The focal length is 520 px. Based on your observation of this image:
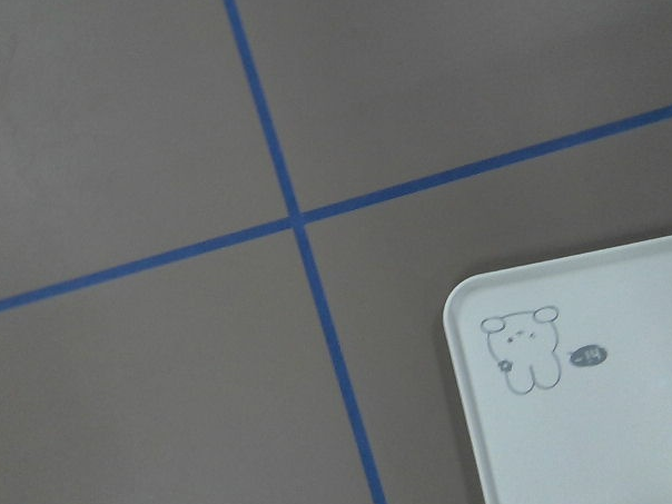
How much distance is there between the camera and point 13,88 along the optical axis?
0.447 m

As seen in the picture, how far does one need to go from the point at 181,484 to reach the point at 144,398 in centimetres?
7.6

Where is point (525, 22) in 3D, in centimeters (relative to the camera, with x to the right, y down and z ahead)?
(15.4, -18.6, 42.2)

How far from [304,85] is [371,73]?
0.183ft

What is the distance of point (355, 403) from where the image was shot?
41.1 centimetres

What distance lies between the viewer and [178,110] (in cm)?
43.6

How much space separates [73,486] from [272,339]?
0.671 feet

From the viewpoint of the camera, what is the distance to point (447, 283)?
0.412 metres

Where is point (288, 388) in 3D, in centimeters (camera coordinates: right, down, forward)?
(-3.8, 11.0, 41.5)

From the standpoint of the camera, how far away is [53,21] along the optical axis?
1.472ft

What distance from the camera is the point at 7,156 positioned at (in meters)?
0.443

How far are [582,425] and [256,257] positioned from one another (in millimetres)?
287

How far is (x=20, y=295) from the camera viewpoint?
0.435 meters

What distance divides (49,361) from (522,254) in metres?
0.398

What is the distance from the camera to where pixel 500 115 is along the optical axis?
16.48 inches

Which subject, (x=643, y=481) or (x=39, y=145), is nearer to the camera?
(x=643, y=481)

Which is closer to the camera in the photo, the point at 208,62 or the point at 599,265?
the point at 599,265

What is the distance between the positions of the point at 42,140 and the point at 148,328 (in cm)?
18.7

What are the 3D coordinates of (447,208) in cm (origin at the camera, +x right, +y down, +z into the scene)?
(9.0, -3.5, 41.6)

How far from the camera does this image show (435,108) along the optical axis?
1.386 feet

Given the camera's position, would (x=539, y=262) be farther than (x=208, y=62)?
No
